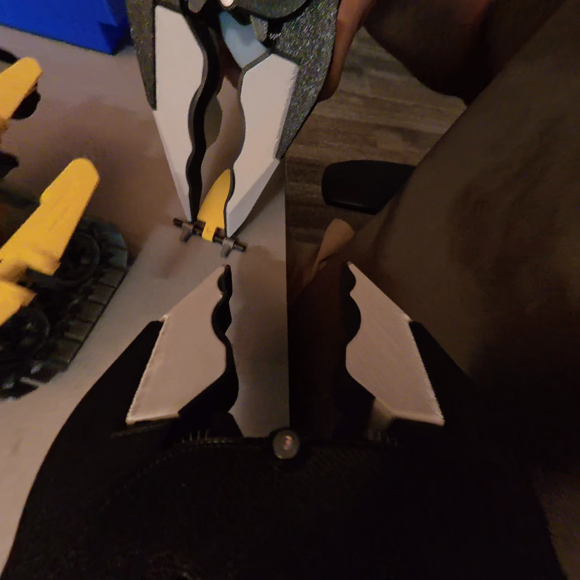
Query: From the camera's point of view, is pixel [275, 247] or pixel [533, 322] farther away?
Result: pixel [275, 247]
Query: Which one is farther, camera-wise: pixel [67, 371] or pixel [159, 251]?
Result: pixel [159, 251]
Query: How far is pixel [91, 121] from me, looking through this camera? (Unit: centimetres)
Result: 20.1 cm
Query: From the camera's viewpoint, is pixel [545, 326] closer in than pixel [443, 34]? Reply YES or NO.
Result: YES
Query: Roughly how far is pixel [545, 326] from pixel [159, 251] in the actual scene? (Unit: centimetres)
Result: 22.0 cm
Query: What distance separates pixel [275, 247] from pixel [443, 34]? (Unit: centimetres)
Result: 21.2 cm
